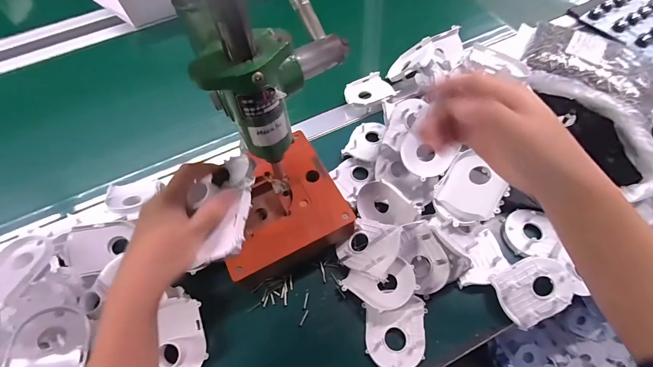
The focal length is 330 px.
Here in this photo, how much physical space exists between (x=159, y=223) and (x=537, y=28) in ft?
2.209

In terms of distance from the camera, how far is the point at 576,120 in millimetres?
445

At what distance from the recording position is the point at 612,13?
59.9 centimetres

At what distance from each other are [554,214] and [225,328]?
358mm

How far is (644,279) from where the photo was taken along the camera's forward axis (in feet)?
0.834

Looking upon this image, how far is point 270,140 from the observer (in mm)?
282

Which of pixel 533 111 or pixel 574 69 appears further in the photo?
pixel 574 69

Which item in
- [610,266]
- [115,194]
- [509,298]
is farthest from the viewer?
[115,194]

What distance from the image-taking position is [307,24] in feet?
0.950

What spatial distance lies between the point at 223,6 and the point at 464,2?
73.4 centimetres

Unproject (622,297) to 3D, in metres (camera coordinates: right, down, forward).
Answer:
(0.241, 0.093, 0.265)

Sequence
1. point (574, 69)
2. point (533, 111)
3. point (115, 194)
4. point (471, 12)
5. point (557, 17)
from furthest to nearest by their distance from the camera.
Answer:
1. point (471, 12)
2. point (557, 17)
3. point (574, 69)
4. point (115, 194)
5. point (533, 111)

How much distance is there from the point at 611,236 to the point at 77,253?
544 mm

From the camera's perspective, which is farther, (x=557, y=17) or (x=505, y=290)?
(x=557, y=17)

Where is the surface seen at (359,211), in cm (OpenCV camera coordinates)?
(4.5, 3.8, 44.1)

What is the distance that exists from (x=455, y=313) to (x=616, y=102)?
0.333 metres

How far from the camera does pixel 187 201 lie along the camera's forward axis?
0.294 m

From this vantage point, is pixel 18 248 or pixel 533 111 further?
pixel 18 248

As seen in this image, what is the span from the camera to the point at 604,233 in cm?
25.5

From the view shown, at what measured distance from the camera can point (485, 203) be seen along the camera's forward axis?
1.211 feet

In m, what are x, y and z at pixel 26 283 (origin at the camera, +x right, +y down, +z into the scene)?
(-0.329, 0.110, 0.357)

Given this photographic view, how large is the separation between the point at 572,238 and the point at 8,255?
584mm

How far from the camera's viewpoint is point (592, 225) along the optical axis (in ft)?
0.837
